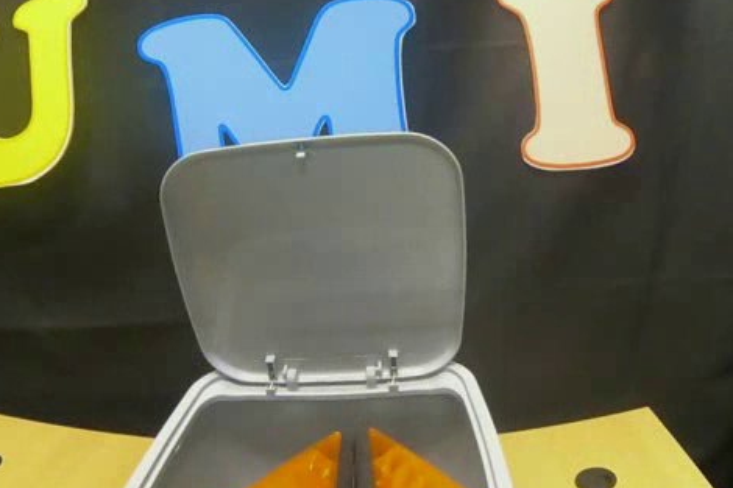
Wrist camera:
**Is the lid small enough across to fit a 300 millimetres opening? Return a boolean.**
True

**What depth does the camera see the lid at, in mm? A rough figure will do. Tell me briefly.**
The camera is 319 millimetres from the lid.

